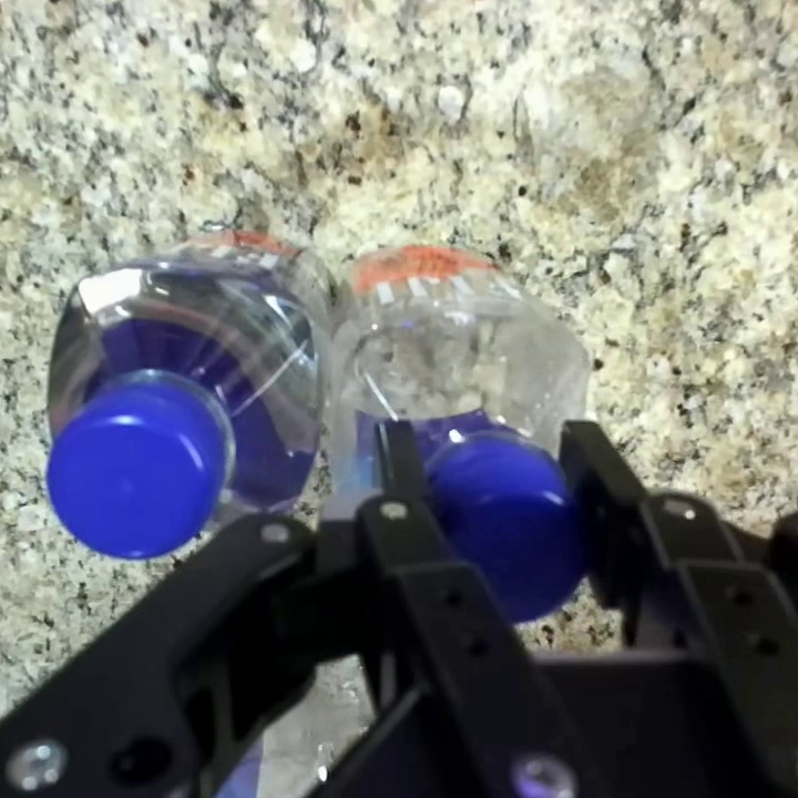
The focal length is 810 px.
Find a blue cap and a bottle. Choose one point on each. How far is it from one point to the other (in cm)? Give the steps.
Blue cap: pixel (137, 463), depth ≈ 13.7 cm
Bottle: pixel (187, 375), depth ≈ 16.2 cm
Gap in the image plane ≈ 1.6 cm
Depth gap = 16.2 − 13.7 = 2.5 cm
Distance = √(gap in the image plane² + depth gap²) = √(1.6² + 2.5²) = 3.0 cm
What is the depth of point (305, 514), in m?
0.337
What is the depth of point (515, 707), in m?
0.077
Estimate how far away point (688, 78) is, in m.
0.292
